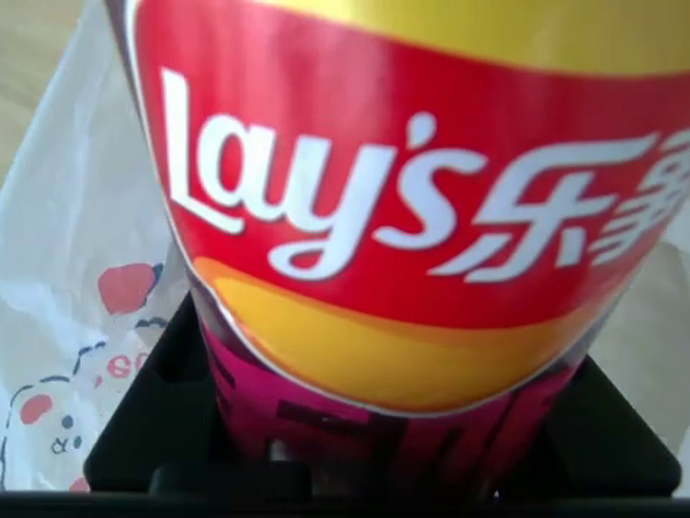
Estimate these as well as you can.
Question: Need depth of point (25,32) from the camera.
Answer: 356 mm from the camera.

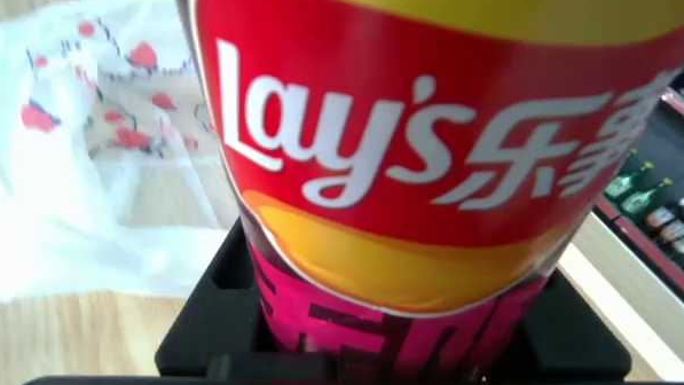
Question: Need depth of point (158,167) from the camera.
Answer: 327 mm from the camera.

